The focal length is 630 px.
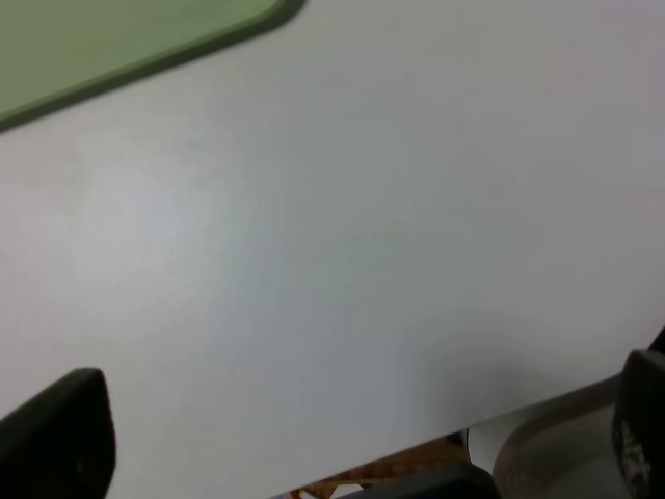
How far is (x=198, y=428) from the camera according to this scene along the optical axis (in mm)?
333

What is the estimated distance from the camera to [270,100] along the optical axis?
0.333m

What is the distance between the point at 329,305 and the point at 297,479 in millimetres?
91

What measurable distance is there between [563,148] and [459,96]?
0.193 feet

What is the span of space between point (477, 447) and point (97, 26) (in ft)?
0.959

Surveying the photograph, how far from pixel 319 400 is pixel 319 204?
102 mm

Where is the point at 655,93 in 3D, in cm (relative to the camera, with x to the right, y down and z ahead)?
(16.3, -7.7, 32.2)

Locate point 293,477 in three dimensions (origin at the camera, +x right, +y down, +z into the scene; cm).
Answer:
(-1.9, 12.0, 32.8)

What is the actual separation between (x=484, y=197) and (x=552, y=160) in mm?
38

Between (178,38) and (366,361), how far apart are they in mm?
193

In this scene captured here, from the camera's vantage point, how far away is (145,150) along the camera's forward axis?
33.9 centimetres

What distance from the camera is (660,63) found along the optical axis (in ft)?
1.056

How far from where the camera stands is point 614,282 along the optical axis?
32.1cm

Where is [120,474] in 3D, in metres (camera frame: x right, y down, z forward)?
(-0.111, 0.121, 0.335)

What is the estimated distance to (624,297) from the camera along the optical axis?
0.321m

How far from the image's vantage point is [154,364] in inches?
13.19

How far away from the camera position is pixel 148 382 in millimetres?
335

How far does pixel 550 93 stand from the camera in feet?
1.054
